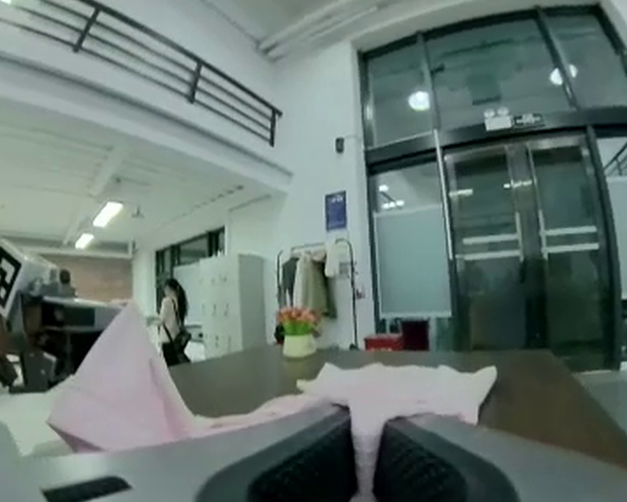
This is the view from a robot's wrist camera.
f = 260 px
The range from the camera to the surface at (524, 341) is 2.00 metres.
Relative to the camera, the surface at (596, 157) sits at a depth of 1.68 metres.
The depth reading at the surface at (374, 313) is 3.02 metres.
